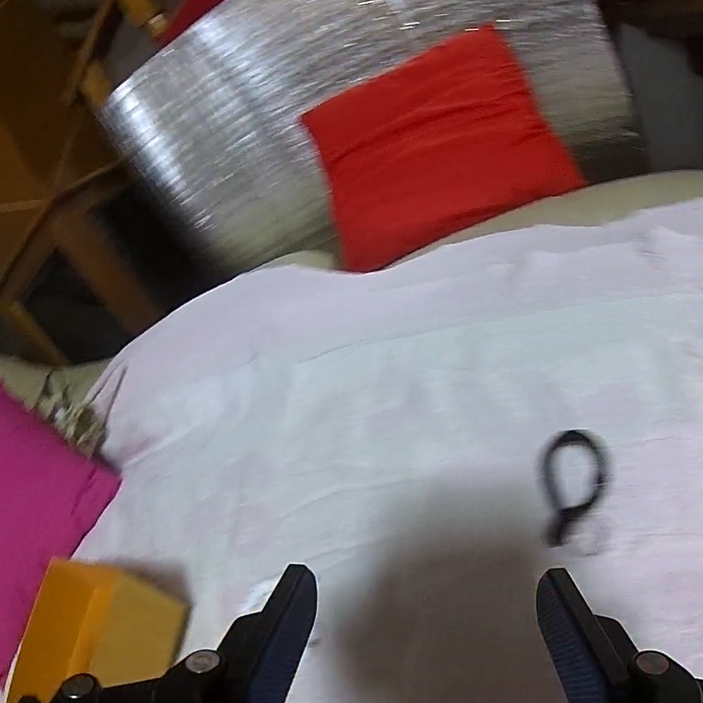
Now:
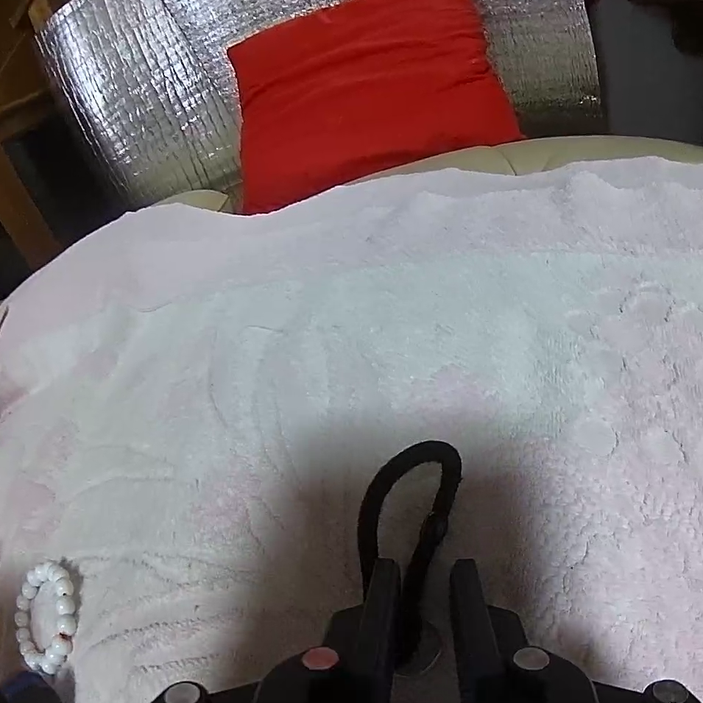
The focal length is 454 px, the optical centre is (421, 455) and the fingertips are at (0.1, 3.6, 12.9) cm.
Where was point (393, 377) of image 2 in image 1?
[572, 395]
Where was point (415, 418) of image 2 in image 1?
[594, 421]
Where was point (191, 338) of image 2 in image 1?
[370, 379]
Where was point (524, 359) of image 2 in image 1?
[650, 375]
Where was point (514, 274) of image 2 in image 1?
[625, 313]
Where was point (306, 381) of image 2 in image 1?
[501, 404]
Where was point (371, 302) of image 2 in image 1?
[527, 342]
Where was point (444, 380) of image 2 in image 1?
[606, 394]
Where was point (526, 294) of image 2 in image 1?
[638, 327]
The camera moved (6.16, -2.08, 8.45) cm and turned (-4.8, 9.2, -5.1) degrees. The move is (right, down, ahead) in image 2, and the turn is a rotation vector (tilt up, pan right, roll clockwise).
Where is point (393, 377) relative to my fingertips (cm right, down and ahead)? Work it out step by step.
Match in image 1: (572, 395)
Lens distortion: too large to triangulate
Depth by eye ≈ 18.7 cm
Right of the camera = (x − centre x) × depth / focal length = (393 − 421) × 18.7 / 454 = -1.2 cm
Down from the camera = (y − centre y) × depth / focal length = (377 − 455) × 18.7 / 454 = -3.2 cm
Offset = (right, down, depth) − fingertips = (-1.2, -3.2, 18.7) − (0.1, 3.6, 12.9) = (-1.3, -6.8, 5.8) cm
Would the fingertips close on that exact spot? no
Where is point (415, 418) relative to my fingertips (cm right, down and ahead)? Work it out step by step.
Match in image 1: (594, 421)
Lens distortion: too large to triangulate
Depth by eye ≈ 17.1 cm
Right of the camera = (x − centre x) × depth / focal length = (415 − 421) × 17.1 / 454 = -0.2 cm
Down from the camera = (y − centre y) × depth / focal length = (418 − 455) × 17.1 / 454 = -1.4 cm
Offset = (right, down, depth) − fingertips = (-0.2, -1.4, 17.1) − (0.1, 3.6, 12.9) = (-0.3, -5.0, 4.2) cm
Would the fingertips close on that exact spot? no
